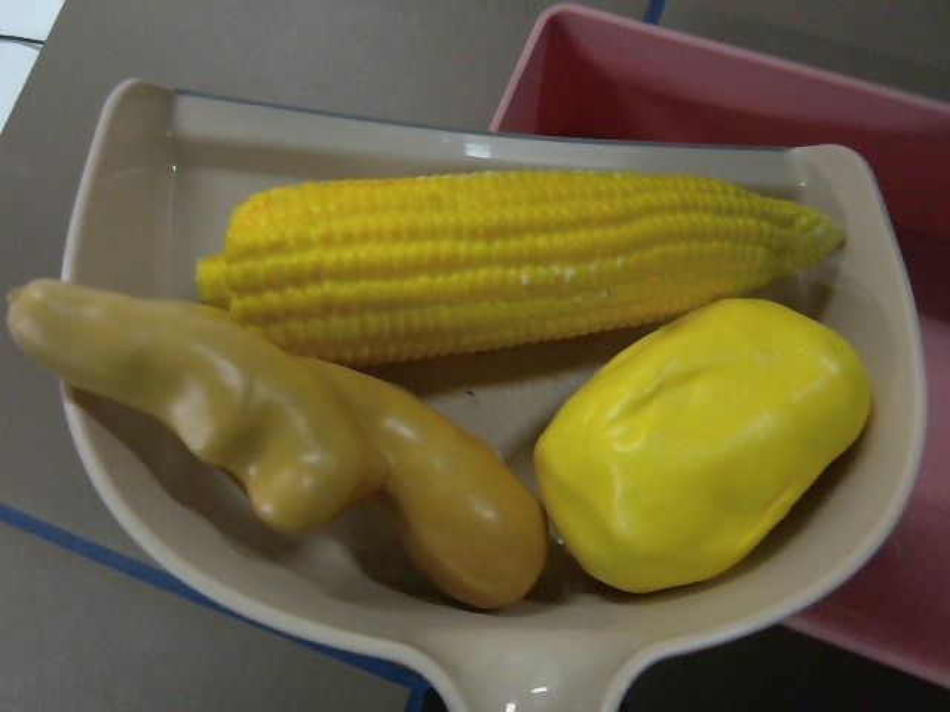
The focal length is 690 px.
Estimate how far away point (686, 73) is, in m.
0.350
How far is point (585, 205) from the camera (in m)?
0.179
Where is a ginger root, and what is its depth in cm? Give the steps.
Location: (299, 430)
Opposite edges: (248, 497), (307, 360)
Size in the image = sqrt((307 - 248)^2 + (497 - 360)^2) = 149 px
Actual size: about 3.2 cm
Distance from the camera = focal length * actual size / size in the image = 690 * 3.2 / 149 = 14.8 cm
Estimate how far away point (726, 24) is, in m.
0.429
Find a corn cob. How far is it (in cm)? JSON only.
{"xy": [505, 260], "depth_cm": 17.3}
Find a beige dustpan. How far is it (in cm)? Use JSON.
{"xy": [135, 165], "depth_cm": 20.3}
